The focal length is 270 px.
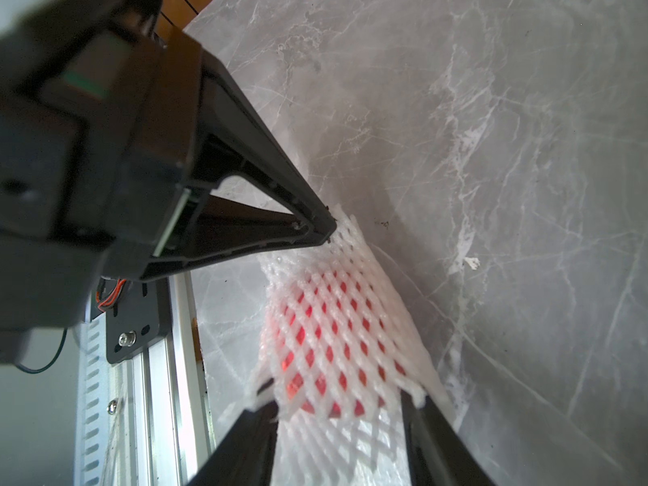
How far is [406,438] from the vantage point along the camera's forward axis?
0.290ft

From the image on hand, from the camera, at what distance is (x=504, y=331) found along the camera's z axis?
130mm

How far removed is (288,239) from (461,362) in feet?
0.342

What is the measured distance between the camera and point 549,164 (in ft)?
0.448

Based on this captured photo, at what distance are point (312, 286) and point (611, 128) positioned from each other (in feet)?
0.551

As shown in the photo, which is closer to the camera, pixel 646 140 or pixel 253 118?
pixel 253 118

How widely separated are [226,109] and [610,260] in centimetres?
16.9

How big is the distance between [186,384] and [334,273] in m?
0.161

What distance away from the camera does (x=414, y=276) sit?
156 millimetres

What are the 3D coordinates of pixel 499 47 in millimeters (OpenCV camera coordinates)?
(111, -115, 163)

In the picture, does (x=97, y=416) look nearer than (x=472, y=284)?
No

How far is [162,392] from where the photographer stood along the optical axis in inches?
8.90

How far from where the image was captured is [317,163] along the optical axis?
0.680ft

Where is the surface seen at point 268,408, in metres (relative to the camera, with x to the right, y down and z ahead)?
(-0.016, 0.046, 0.084)

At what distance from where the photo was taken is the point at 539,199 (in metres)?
0.135

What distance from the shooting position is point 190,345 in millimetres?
227

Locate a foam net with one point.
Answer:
(339, 294)

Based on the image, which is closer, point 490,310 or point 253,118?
point 253,118
